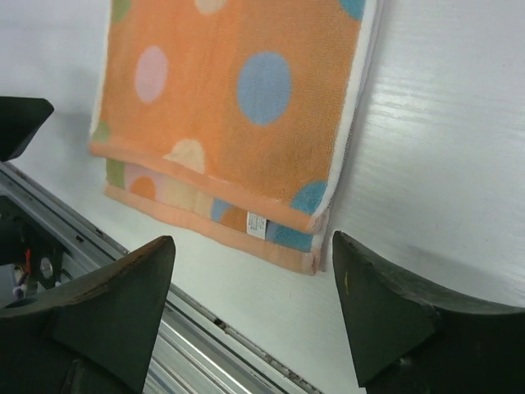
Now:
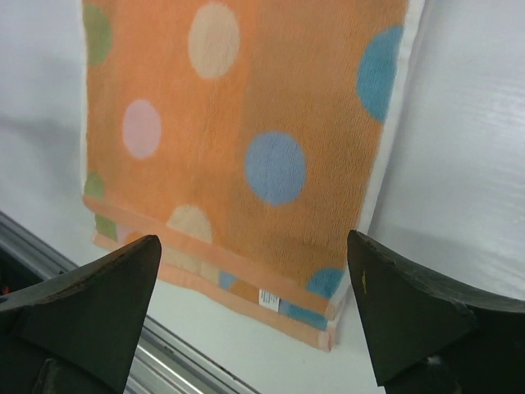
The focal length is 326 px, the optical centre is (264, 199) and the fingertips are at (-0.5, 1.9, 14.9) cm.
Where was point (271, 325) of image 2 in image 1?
[258, 255]
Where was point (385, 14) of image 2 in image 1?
out of view
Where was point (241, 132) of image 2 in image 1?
[235, 59]
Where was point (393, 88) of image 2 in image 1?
out of view
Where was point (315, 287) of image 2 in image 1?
[299, 203]
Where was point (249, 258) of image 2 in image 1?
[238, 181]
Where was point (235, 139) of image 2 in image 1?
[229, 66]
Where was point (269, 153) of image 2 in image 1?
[259, 73]
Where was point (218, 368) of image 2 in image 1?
[212, 322]
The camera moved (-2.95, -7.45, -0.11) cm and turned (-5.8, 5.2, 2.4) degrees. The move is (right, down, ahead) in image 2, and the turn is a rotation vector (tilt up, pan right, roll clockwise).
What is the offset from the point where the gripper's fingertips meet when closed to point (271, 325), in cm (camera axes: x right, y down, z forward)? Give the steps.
Same point in image 1: (258, 255)
Lens distortion: small
Corrected for the turn = (258, 255) rotated by (5.8, -5.2, -2.4) degrees = (230, 223)
Parallax in y = 223 - 325 = -102 px
Pixels from centre = 223 - 199 = 24 px
Depth = (focal length * move down - pixels from centre * move ahead) / parallax = (326 * (-7.45) - 24 * (-0.11)) / (-102) = (-2428.7 - (-2.64)) / (-102) = -2426.06 / (-102) = 23.8 cm
Right of the camera = (x - centre x) * depth / focal length = (271 - 264) * 23.8 / 326 = 0.5 cm
Down from the camera = (y - centre y) * depth / focal length = (325 - 199) * 23.8 / 326 = 9.2 cm
Offset = (right, down, depth) - fingertips = (0.5, 9.2, 23.8) - (-0.5, 1.9, 14.9) = (1.0, 7.3, 8.9) cm
Between the fingers? no
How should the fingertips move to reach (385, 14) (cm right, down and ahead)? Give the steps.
Same point in image 1: out of view, so can't triangulate
Estimated depth ~ 15.7 cm
Right of the camera = (x - centre x) * depth / focal length = (385 - 264) * 15.7 / 326 = 5.8 cm
Down from the camera = (y - centre y) * depth / focal length = (14 - 199) * 15.7 / 326 = -8.9 cm
Offset = (right, down, depth) - fingertips = (5.8, -8.9, 15.7) - (-0.5, 1.9, 14.9) = (6.3, -10.8, 0.8) cm
Between the fingers? no
